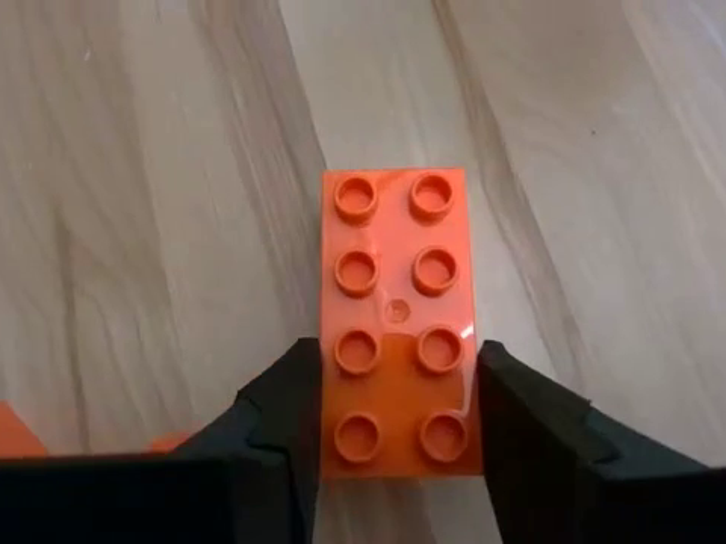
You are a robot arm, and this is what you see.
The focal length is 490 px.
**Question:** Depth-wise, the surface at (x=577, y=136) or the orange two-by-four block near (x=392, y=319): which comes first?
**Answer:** orange two-by-four block near (x=392, y=319)

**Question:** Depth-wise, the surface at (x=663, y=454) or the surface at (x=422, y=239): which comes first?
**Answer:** surface at (x=663, y=454)

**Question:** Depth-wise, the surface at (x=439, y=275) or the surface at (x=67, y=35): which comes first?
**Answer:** surface at (x=439, y=275)

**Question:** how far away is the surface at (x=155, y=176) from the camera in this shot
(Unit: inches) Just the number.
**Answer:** 5.0

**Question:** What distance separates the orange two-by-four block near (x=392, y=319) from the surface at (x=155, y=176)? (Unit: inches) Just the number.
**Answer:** 3.0

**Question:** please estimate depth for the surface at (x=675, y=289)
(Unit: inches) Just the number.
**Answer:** 4.6

